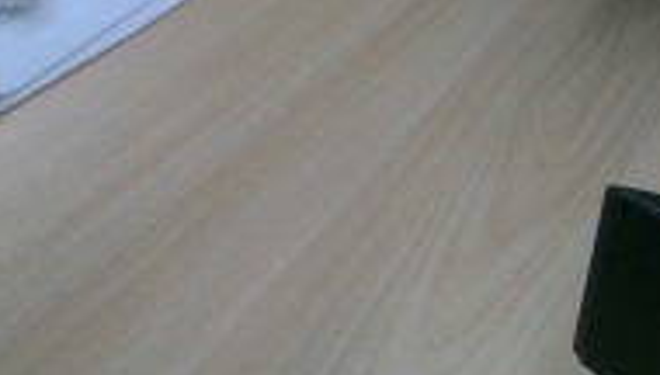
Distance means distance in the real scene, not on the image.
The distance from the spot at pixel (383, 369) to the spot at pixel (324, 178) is 2.1 in.
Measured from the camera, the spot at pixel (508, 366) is 8.0 in away.
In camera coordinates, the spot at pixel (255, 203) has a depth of 7.7 in.
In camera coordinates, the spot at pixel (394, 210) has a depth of 8.5 in.
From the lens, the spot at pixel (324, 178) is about 8.3 in away.
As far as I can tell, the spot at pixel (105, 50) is 8.0 in from the camera.
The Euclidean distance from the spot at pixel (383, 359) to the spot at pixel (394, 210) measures 1.8 in.
